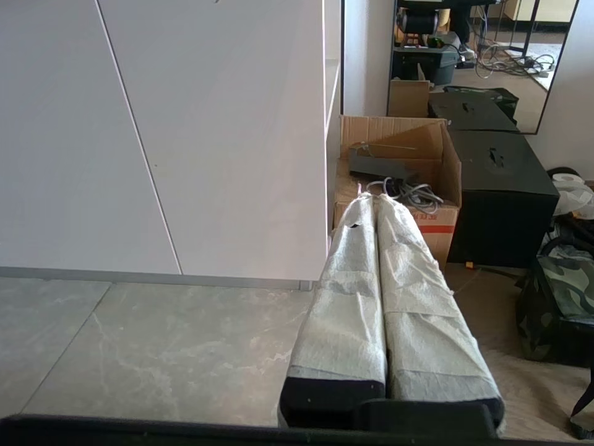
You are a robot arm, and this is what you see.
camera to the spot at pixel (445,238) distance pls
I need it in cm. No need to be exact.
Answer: 100 cm.
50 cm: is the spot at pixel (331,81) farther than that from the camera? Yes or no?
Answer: Yes.
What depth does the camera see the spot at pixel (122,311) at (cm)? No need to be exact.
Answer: 107 cm.
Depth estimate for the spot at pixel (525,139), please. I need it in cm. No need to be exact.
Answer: 120 cm.
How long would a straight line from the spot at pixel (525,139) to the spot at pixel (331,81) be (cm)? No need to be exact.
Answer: 67 cm.
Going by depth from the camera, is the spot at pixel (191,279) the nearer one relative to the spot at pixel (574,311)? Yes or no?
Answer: No.
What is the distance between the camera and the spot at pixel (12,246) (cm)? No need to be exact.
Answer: 104 cm.
